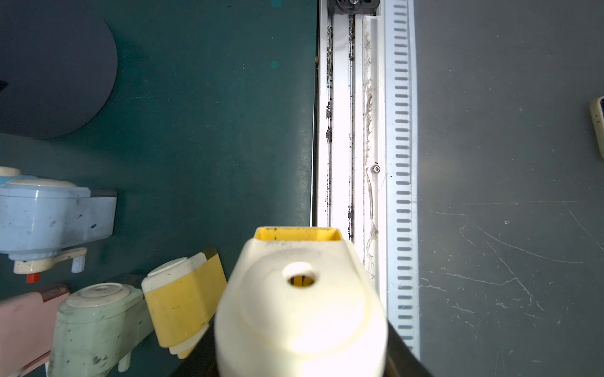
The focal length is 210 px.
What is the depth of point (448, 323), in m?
0.257
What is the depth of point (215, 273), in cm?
24.3
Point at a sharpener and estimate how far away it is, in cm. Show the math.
Position in the image: (301, 310)
Endpoints: (220, 301), (380, 301)
Apparent size = 380 − 220 = 160 px
Physical size ≈ 4.7 cm
Depth = focal length × physical size ÷ apparent size = 210 × 4.7 ÷ 160 = 6.2 cm
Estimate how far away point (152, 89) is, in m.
0.288
